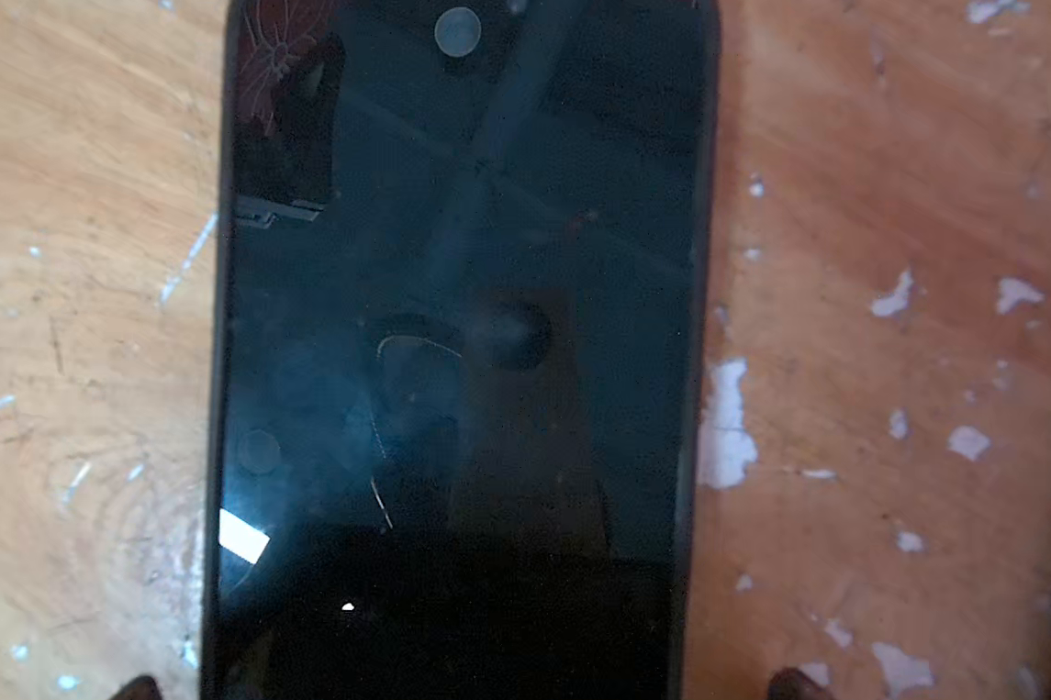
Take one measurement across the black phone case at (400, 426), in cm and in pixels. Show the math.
True size: about 8.0 cm
Opposite edges: (207, 417), (698, 440)
Apparent size = sqrt((698 - 207)^2 + (440 - 417)^2) = 492 px
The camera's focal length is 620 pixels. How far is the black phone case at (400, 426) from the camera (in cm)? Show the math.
Depth = focal length * true size / apparent size = 620 * 8.0 / 492 = 10.1 cm
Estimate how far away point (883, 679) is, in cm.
9.8
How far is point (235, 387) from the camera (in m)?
0.103
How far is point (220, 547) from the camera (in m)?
0.103
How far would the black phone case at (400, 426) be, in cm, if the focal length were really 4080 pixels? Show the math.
Depth = focal length * true size / apparent size = 4080 * 8.0 / 492 = 66.3 cm
